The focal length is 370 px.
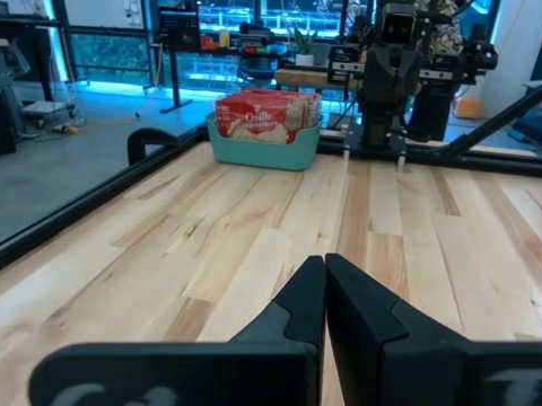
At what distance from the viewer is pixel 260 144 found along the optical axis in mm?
634

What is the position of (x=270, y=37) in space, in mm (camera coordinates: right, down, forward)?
(-1, -1766, 3916)

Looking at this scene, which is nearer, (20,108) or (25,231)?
(25,231)

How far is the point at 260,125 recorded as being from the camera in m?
0.633

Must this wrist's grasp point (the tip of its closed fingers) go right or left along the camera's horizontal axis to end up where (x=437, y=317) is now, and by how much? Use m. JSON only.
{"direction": "right", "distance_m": 0.138}

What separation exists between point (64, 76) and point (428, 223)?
5.903 meters

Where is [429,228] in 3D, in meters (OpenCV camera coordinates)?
(0.212, 0.034, 0.477)

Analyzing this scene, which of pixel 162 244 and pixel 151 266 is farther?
pixel 162 244

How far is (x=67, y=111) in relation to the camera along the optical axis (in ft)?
13.579

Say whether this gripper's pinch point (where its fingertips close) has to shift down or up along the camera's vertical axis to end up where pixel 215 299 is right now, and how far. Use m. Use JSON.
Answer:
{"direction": "down", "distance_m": 0.070}

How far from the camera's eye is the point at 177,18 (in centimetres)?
406.6

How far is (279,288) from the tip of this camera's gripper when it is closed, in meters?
0.261

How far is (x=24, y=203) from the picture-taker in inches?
95.31

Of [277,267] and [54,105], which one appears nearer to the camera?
[277,267]

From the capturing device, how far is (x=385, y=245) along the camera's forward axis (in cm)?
43.6

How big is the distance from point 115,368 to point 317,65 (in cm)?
220.0

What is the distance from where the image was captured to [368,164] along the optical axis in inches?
27.32

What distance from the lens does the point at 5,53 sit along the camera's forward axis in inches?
143.96

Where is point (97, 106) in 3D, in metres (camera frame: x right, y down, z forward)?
(-2.181, -1.218, 4.716)

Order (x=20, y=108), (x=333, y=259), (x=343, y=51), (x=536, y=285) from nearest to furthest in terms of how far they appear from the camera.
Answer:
1. (x=333, y=259)
2. (x=536, y=285)
3. (x=343, y=51)
4. (x=20, y=108)

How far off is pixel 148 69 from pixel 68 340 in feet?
17.352

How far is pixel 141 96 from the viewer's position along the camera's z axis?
5.103 m

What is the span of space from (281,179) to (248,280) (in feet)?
0.884

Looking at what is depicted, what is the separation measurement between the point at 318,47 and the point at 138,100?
3.544 meters

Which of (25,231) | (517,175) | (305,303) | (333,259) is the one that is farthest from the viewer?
(517,175)

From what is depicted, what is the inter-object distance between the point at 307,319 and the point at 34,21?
4702 millimetres

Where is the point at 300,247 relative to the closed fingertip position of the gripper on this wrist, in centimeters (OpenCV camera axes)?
(2.0, 3.2, 32.1)
